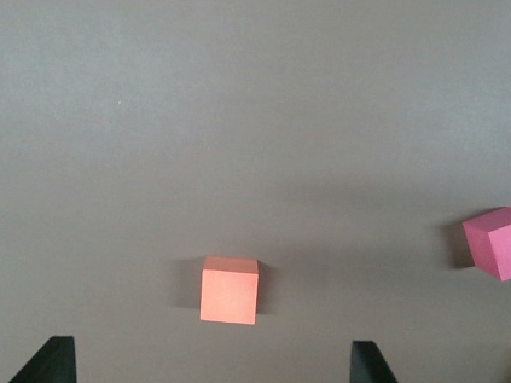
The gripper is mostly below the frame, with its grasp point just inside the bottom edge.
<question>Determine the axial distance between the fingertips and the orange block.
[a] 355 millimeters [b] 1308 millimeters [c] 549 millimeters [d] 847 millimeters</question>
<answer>[a] 355 millimeters</answer>
